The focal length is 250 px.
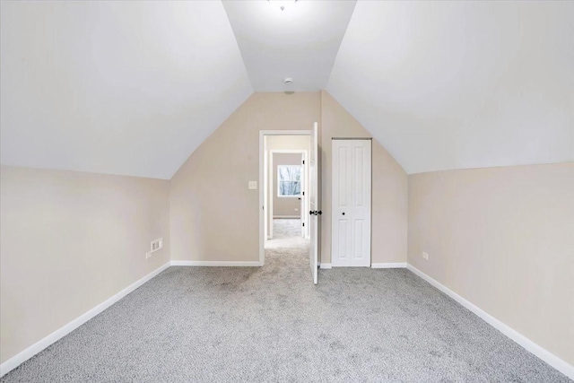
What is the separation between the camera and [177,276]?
11.2 feet

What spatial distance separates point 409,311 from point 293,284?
4.28 ft

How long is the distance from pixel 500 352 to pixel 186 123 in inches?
144

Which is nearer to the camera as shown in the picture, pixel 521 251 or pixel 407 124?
pixel 521 251

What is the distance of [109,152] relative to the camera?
236cm

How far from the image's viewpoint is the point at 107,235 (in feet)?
8.41

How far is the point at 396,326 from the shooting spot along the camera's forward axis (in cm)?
220

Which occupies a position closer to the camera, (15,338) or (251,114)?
(15,338)

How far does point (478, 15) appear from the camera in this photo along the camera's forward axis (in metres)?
1.42

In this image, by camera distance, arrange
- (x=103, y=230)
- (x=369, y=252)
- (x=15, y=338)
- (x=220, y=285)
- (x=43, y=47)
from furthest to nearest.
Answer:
(x=369, y=252) > (x=220, y=285) > (x=103, y=230) > (x=15, y=338) > (x=43, y=47)

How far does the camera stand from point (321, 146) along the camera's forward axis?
377 cm

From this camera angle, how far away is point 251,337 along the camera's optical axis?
6.72ft

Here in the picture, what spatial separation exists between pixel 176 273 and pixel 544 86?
13.4 feet

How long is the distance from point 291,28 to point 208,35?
29.0 inches

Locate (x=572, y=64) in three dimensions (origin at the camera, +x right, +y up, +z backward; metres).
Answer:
(1.42, 0.64, -1.27)

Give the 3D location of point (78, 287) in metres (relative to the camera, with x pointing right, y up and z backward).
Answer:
(-1.82, -0.84, -2.22)

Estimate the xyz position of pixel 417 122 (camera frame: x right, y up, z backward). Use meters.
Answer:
(1.34, 0.71, -2.61)

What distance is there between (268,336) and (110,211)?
2.02 metres

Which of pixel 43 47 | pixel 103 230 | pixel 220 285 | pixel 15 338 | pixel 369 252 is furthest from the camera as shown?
pixel 369 252

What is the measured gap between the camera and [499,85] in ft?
5.31

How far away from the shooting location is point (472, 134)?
2.12 meters

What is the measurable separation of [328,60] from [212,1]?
1415mm

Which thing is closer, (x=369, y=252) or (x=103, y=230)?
(x=103, y=230)
